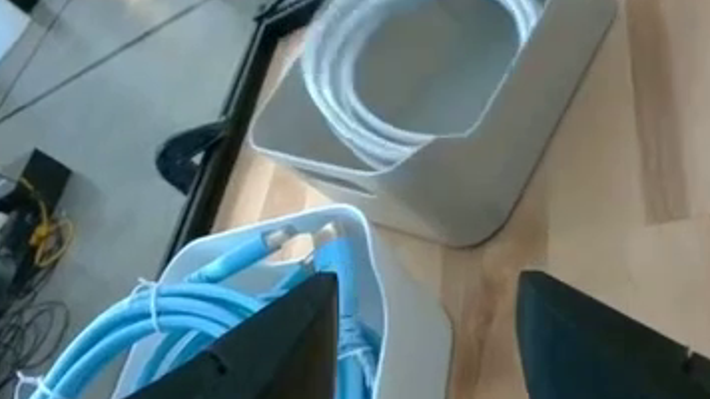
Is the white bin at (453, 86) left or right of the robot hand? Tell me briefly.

Right, that's it.

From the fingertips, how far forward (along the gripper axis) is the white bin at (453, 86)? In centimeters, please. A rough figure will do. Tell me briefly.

About 31 cm, forward only.

